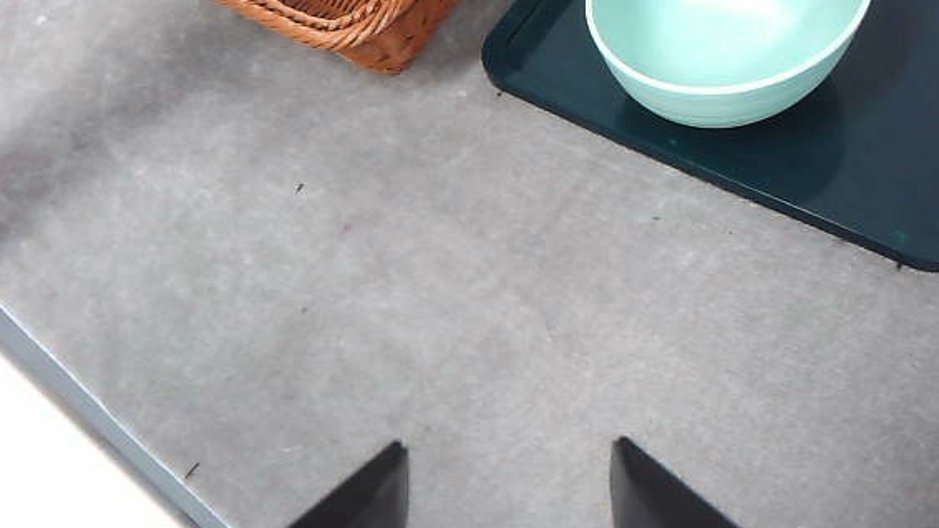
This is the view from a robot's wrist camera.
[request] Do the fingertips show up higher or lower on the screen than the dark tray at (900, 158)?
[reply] lower
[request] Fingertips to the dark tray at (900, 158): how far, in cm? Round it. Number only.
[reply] 28
